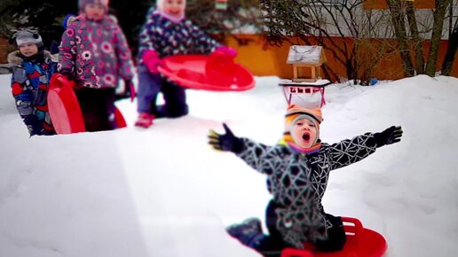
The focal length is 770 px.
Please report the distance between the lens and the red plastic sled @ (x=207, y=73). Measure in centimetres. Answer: 359.3 cm
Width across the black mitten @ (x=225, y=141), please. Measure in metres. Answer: 0.103 m
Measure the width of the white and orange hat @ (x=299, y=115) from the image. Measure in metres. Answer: 0.192 m
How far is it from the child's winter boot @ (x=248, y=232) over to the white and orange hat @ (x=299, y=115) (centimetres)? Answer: 64.2 cm
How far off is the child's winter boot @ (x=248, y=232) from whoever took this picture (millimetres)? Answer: 3823 mm
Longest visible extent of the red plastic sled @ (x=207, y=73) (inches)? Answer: 17.8 in
